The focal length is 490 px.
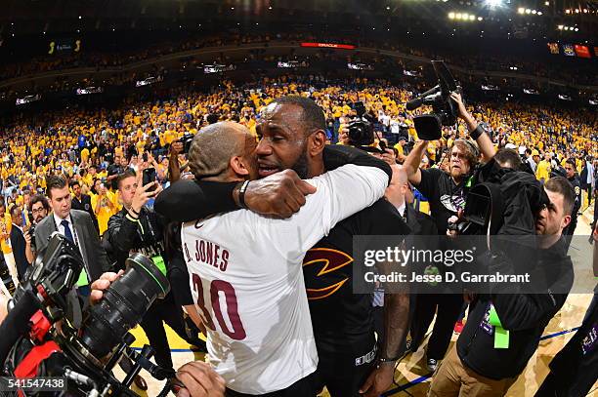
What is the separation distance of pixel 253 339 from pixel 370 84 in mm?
31974

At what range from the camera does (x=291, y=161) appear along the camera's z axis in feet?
5.91

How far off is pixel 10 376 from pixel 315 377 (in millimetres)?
1184

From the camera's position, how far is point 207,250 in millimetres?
1620

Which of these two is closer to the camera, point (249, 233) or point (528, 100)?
point (249, 233)

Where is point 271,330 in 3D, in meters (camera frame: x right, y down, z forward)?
(-0.09, 0.45, 1.67)

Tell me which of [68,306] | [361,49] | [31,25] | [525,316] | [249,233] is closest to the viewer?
[68,306]

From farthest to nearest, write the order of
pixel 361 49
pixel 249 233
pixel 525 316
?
pixel 361 49
pixel 525 316
pixel 249 233

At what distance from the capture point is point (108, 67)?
98.0 ft

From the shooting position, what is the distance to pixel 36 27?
26016mm

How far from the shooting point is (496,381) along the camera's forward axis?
252 cm

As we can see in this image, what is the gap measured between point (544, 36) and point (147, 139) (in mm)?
31477

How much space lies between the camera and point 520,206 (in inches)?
92.4

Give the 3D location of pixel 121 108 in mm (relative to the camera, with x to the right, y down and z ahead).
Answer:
(-10167, -5154, 28141)

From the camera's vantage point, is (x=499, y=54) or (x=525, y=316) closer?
(x=525, y=316)

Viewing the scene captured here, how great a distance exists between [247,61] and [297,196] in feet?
105

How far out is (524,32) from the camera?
110ft

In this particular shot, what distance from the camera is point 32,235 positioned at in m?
5.07

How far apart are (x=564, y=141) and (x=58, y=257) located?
96.9ft

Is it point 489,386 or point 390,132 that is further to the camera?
point 390,132

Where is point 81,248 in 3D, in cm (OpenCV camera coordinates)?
(-165, 38, 372)

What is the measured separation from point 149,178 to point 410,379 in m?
2.94

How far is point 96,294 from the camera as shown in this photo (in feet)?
4.53
